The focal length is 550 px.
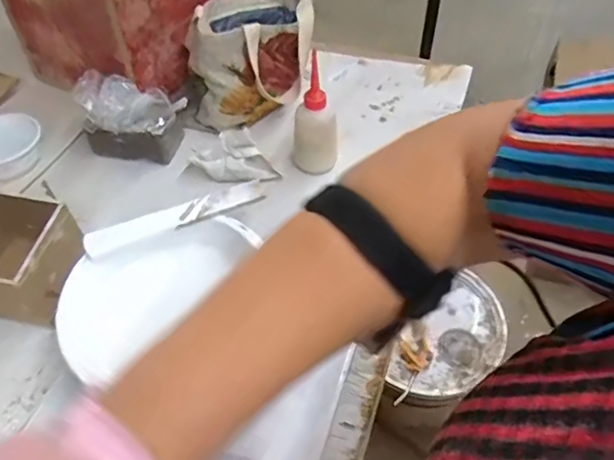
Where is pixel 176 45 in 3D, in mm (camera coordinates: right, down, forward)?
(-198, -281, 838)

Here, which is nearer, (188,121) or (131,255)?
(131,255)

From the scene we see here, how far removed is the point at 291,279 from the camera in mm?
247

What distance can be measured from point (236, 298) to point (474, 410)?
114 millimetres

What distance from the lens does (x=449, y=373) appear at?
1018mm

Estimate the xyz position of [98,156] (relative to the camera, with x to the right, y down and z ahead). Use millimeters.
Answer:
(-312, -110, 826)

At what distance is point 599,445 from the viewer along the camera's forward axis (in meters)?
0.175

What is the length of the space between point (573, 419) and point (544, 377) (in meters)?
0.033

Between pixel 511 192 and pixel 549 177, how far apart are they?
19mm

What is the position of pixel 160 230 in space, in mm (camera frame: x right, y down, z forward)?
(-162, 0, 611)

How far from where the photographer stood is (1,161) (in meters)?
0.766

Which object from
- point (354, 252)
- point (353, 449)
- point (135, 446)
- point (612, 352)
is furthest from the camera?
point (353, 449)

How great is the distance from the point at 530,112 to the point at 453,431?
142 millimetres

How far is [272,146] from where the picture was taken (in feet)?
2.931

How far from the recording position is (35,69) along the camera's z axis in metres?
0.917

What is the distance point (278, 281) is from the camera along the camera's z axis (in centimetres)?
24.6

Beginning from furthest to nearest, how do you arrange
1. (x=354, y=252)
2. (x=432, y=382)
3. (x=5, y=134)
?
(x=432, y=382)
(x=5, y=134)
(x=354, y=252)

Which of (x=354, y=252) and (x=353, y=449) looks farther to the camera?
(x=353, y=449)

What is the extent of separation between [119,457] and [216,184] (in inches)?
23.12

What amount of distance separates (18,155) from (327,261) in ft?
2.241

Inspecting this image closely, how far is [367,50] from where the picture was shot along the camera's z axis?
8.062 ft

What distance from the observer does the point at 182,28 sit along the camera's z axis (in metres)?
0.829

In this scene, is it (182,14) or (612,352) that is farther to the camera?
(182,14)
